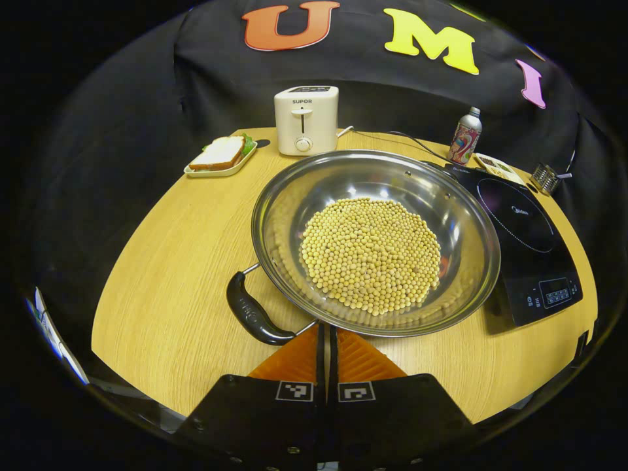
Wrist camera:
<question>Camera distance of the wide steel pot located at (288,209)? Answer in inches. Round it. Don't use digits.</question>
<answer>nine inches</answer>
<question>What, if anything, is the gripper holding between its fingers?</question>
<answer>The gripper does not appear to be holding anything.</answer>
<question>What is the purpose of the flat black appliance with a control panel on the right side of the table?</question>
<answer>Heating cookware to cook food.</answer>
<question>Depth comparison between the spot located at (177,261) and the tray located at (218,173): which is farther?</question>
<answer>the tray</answer>
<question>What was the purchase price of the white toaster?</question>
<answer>The photo cannot show that.</answer>
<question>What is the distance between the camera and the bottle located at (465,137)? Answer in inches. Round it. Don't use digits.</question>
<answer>thirteen inches</answer>
